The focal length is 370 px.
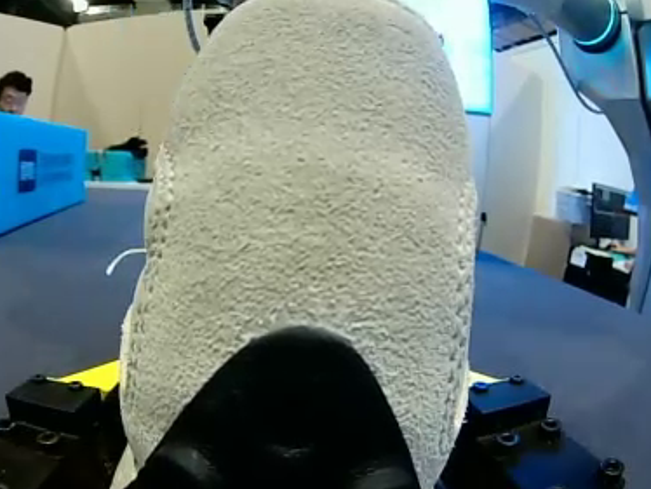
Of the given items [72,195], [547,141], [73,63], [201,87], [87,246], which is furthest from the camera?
[547,141]

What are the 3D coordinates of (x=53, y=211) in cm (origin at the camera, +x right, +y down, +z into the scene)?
(-40.8, -4.5, 44.4)

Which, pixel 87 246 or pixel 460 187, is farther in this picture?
pixel 87 246

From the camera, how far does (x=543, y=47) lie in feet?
8.541

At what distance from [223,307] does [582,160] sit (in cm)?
321.1

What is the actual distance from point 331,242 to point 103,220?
1.659 feet

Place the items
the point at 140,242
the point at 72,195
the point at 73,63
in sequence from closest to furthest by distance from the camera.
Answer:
the point at 140,242, the point at 72,195, the point at 73,63

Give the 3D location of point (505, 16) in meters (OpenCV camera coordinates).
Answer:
(1.722, -2.009, 2.594)

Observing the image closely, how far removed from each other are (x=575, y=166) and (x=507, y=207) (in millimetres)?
713

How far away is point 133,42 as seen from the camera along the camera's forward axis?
2017mm

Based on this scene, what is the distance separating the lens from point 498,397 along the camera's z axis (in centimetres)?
7.4

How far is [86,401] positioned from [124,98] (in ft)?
8.559

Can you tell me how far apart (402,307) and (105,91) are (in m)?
2.733

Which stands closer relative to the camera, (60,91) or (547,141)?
(60,91)

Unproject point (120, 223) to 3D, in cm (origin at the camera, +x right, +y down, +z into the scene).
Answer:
(-27.8, -2.6, 44.8)

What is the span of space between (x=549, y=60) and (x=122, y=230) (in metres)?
3.542

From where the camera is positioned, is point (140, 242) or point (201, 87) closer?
point (201, 87)

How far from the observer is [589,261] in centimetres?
202.6

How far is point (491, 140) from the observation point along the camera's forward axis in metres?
2.583

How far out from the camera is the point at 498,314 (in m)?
0.271

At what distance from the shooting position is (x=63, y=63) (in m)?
1.994

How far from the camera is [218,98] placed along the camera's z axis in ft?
0.183

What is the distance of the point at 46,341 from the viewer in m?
0.144
